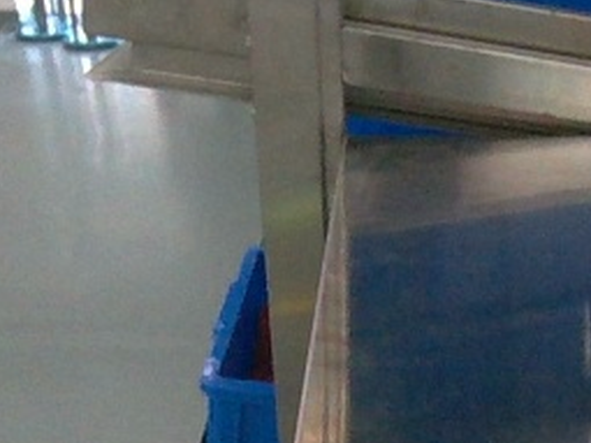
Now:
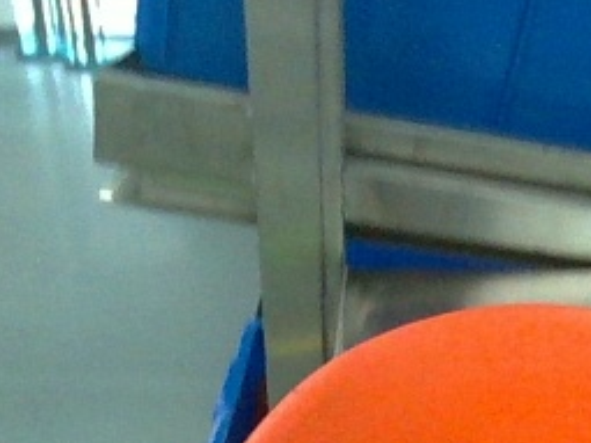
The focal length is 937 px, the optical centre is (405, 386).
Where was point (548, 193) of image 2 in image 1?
[557, 56]
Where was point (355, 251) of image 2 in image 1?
[356, 122]
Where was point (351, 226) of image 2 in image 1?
[351, 91]
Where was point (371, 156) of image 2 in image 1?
[371, 20]
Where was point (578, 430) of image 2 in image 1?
moved
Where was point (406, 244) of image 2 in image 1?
[409, 115]
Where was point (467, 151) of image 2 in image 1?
[471, 15]
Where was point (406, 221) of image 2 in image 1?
[409, 86]
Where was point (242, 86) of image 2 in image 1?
out of view
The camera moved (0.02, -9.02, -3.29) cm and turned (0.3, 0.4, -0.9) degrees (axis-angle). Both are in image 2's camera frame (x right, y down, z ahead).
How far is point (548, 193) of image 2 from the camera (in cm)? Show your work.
In image 1: (557, 56)
Lens distortion: small
With the camera's turn undone = (557, 56) rotated by (-0.3, -0.4, 0.9) degrees = (555, 64)
Disparity in y = 64 − 193 = -129 px
Pixels from centre = 64 − 386 = -322 px
Depth = (focal length × move down − pixels from centre × move ahead) ÷ disparity = (937 × (-9.02) − (-322) × (-3.29)) ÷ (-129) = (-8451.74 − 1059.38) ÷ (-129) = -9511.12 ÷ (-129) = 73.7 cm
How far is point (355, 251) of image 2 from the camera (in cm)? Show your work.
In image 1: (356, 122)
Lens distortion: small
With the camera's turn undone = (356, 122) rotated by (-0.3, -0.4, 0.9) degrees = (354, 126)
Disparity in y = 126 − 251 = -125 px
Pixels from centre = 126 − 386 = -260 px
Depth = (focal length × move down − pixels from centre × move ahead) ÷ disparity = (937 × (-9.02) − (-260) × (-3.29)) ÷ (-125) = (-8451.74 − 855.4) ÷ (-125) = -9307.14 ÷ (-125) = 74.5 cm
